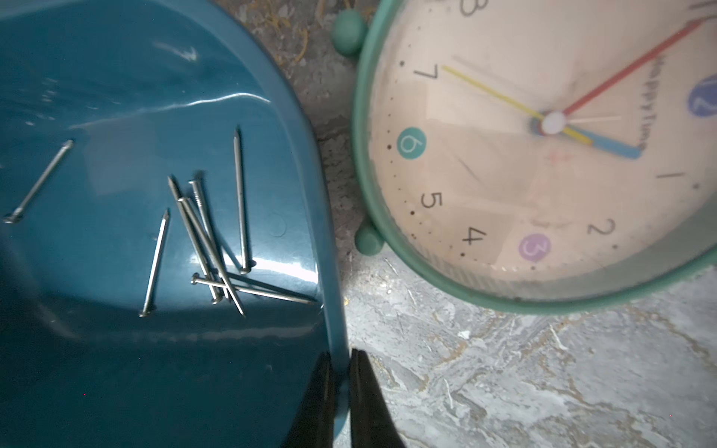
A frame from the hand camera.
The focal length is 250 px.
How far from the camera would you say the spot at [155, 179] is (centimeters)? Tell me briefly.
Answer:
About 14.5 centimeters.
How far from the camera would you say the spot at [386, 345] is (centimeters)? Tell me briefly.
Answer:
About 15.8 centimeters.
How far from the camera would you say the spot at [438, 399] is (centimeters)? Tell me briefly.
Answer:
About 16.2 centimeters.
How far from the camera would you say the spot at [178, 110] is (centimeters)? Tell me briefly.
Answer:
About 13.3 centimeters.
